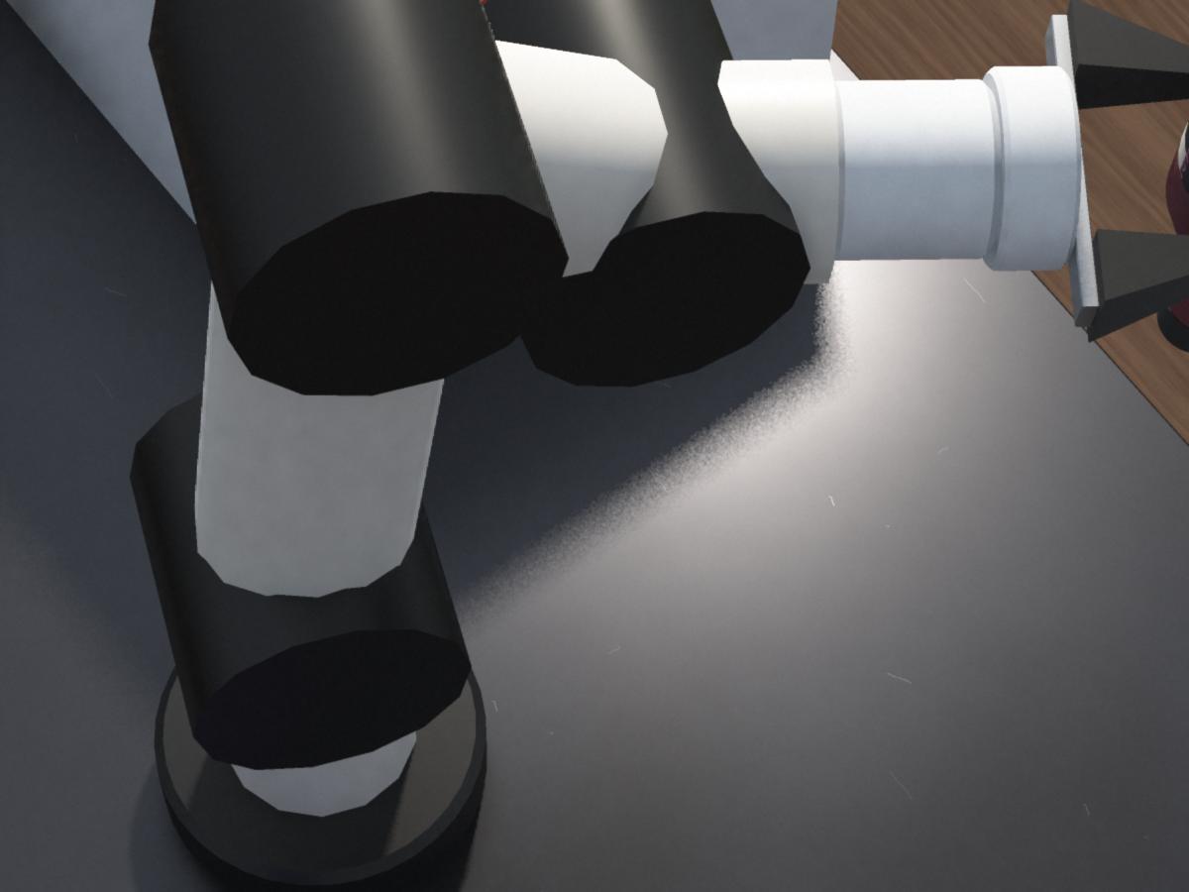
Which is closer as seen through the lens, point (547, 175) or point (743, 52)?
point (547, 175)

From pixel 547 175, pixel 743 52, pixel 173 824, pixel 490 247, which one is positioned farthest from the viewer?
pixel 743 52

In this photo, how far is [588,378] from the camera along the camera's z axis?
1.08 m

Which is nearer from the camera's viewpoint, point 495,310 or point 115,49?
point 495,310

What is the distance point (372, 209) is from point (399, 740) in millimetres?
398

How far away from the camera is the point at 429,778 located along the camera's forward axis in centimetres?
124.0

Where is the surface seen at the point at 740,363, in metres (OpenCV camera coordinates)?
(0.064, -0.036, 1.380)

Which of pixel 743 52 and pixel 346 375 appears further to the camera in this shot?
pixel 743 52

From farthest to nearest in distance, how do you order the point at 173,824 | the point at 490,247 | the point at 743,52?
the point at 743,52 → the point at 173,824 → the point at 490,247

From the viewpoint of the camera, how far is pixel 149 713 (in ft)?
4.24

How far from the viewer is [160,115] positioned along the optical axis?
1.36 metres

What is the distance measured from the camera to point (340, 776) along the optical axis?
1205mm

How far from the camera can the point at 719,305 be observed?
1063 millimetres

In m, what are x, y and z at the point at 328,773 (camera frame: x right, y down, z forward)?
(-0.101, 0.124, 1.200)

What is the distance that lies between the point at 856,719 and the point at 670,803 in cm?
8.6

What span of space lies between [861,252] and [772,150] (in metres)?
0.05

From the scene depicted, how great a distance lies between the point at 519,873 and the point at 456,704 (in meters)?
0.07

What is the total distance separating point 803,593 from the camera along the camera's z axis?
1.32 metres

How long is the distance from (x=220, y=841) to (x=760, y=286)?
1.090 ft

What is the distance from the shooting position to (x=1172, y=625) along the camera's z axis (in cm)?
131.8

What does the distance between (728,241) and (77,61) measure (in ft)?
1.63

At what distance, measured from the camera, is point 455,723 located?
4.108ft

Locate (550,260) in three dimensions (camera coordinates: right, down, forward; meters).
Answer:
(-0.013, -0.053, 0.909)
